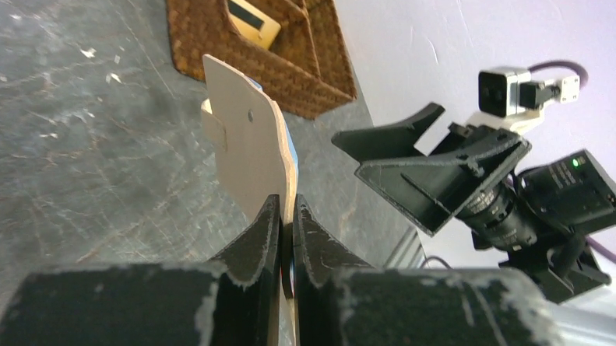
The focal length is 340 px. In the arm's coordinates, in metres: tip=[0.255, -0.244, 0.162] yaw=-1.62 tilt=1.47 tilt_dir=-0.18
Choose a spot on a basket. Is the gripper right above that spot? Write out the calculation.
Basket: pixel (296, 78)
Spot straight below the gripper: (116, 256)
Error right in the image ≈ 0.116 m
Error up in the image ≈ 0.211 m
Image right, in the arm's axes = (cos(yaw), sin(yaw)) = (cos(-1.62), sin(-1.62)) = (-0.049, -0.999)
Image up, in the arm's axes = (-sin(yaw), cos(yaw)) = (0.999, -0.049)
Move = error right × image right + error up × image up = 0.116 × (-0.049, -0.999) + 0.211 × (0.999, -0.049) = (0.205, -0.126) m
Goal = tip + move = (0.255, -0.244) + (0.205, -0.126) = (0.460, -0.370) m
Distance to move = √(0.205² + (-0.126)²) = 0.241 m
Lined up (within 0.02 m)? 0.241 ≥ 0.02, so no
